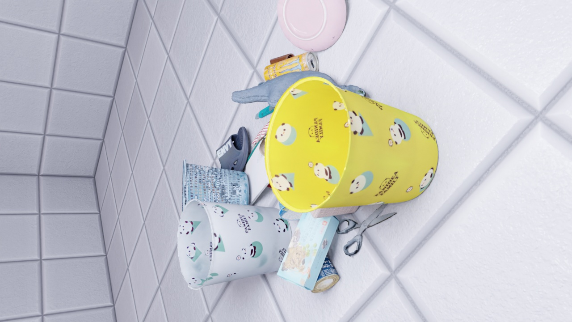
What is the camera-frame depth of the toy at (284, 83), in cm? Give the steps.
Opposite edges: (231, 99), (354, 85)
Real size across the line of sight ≈ 30.4 cm
Apparent size = √((354 − 231)² + (99 − 85)²) = 124 px
Focal length ≈ 410 px
Depth = focal length × real size ÷ apparent size = 410 × 30.4 ÷ 124 = 100.5 cm
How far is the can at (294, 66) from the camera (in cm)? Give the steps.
Opposite edges: (263, 70), (318, 60)
Real size across the line of sight ≈ 14.8 cm
Apparent size = √((318 − 263)² + (70 − 60)²) = 56 px
Depth = focal length × real size ÷ apparent size = 410 × 14.8 ÷ 56 = 108.4 cm
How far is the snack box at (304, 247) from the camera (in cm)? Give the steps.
Opposite edges: (333, 216), (303, 288)
Real size across the line of sight ≈ 17.7 cm
Apparent size = √((333 − 303)² + (288 − 216)²) = 78 px
Depth = focal length × real size ÷ apparent size = 410 × 17.7 ÷ 78 = 93.0 cm
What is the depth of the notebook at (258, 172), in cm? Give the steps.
Opposite edges: (263, 139), (250, 204)
Real size across the line of sight ≈ 19.6 cm
Apparent size = √((263 − 250)² + (204 − 139)²) = 66 px
Depth = focal length × real size ÷ apparent size = 410 × 19.6 ÷ 66 = 121.8 cm
